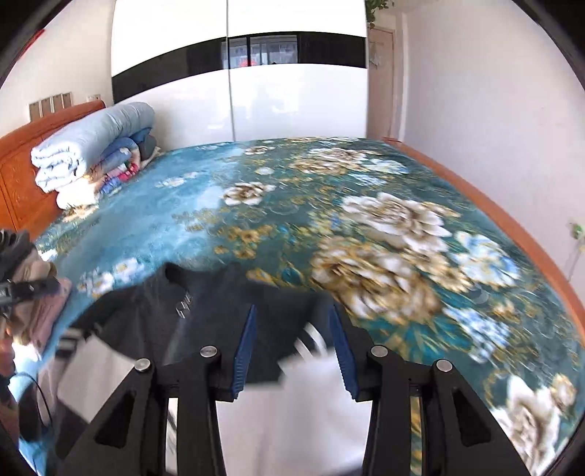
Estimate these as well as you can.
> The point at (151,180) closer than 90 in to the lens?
Yes
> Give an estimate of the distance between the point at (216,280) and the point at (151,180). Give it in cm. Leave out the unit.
86.7
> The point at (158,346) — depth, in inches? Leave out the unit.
9.6
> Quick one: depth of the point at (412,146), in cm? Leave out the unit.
250.7
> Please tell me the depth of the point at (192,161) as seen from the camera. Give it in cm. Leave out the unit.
101.8
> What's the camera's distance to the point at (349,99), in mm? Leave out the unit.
1380
